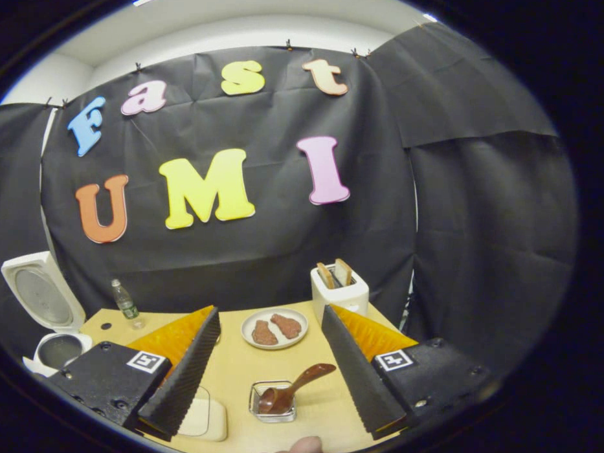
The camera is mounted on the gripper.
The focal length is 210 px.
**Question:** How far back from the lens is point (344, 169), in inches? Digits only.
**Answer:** 33.3

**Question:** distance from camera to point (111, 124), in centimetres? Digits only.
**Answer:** 52.8

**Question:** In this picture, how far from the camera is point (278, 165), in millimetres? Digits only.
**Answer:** 784

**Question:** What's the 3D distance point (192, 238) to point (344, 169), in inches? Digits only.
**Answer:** 27.4

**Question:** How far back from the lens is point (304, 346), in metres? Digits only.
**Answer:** 0.474

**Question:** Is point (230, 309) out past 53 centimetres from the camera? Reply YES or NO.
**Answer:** YES

